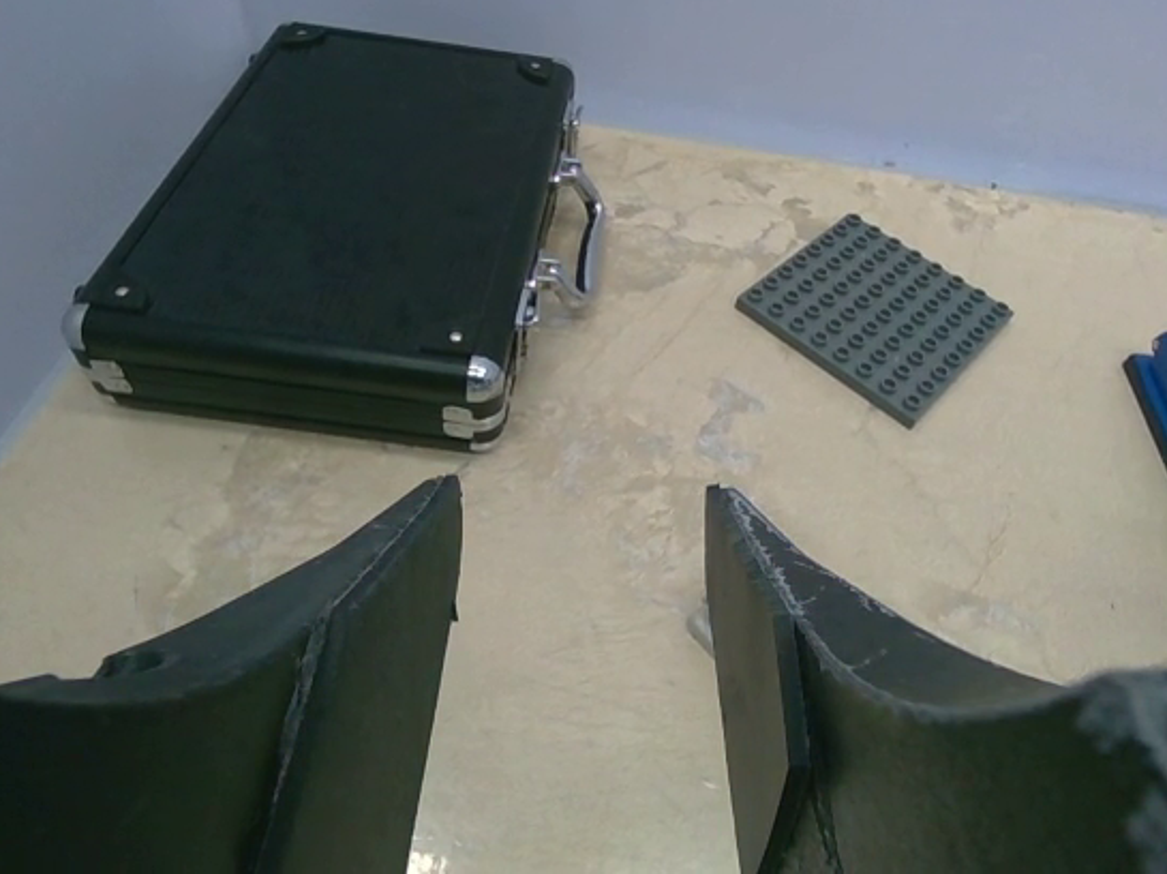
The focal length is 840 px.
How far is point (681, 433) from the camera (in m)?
0.446
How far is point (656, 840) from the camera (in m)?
0.317
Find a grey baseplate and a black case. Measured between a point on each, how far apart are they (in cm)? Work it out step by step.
Grey baseplate: pixel (874, 311), depth ≈ 51.2 cm
Black case: pixel (337, 268), depth ≈ 41.5 cm
Gap across the image ≈ 29.7 cm
Depth gap = 51.2 - 41.5 = 9.7 cm
Total distance = √(gap across the image² + depth gap²) = √(29.7² + 9.7²) = 31.2 cm
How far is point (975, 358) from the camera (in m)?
0.498
